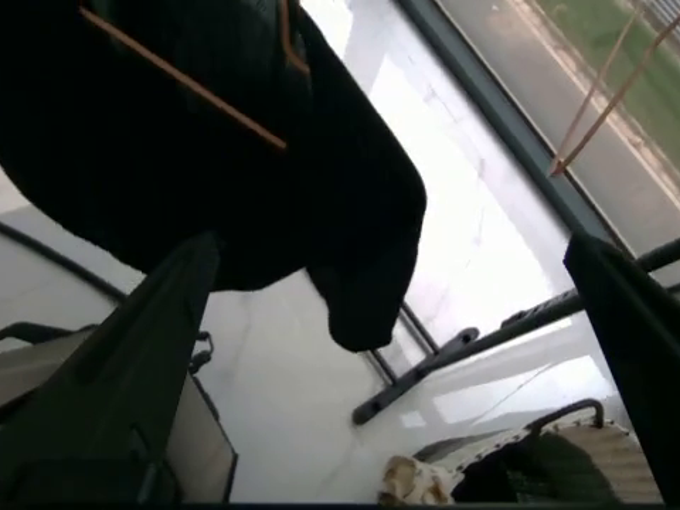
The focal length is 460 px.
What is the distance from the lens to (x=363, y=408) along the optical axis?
107.9 cm

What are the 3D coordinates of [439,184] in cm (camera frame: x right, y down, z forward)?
(29.6, -20.6, 133.7)

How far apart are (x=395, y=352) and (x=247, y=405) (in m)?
0.378

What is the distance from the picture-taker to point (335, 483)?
103.0 centimetres

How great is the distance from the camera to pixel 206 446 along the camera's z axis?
805 mm

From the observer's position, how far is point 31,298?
1.043 m

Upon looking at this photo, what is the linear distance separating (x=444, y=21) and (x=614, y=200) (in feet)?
2.543

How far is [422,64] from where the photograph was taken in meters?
1.479

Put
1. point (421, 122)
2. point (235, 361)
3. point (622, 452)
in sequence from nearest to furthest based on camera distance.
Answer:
point (622, 452)
point (235, 361)
point (421, 122)

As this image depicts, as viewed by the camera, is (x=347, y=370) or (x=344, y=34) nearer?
(x=347, y=370)

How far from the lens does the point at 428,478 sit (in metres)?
0.644

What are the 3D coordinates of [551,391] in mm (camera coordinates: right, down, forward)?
(563, 362, 1189)

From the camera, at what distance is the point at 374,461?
1059 mm

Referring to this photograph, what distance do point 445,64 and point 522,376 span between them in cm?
100.1

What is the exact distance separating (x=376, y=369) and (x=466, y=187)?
0.599 meters

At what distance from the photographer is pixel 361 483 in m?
1.039

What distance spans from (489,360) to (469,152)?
625 millimetres

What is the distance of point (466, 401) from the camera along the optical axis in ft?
3.757

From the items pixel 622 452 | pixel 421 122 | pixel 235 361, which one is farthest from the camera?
pixel 421 122

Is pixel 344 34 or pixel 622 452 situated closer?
pixel 622 452

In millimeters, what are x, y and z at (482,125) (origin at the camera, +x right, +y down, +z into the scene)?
(452, -409, 1431)

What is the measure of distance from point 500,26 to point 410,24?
31.3cm

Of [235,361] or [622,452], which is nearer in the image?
[622,452]
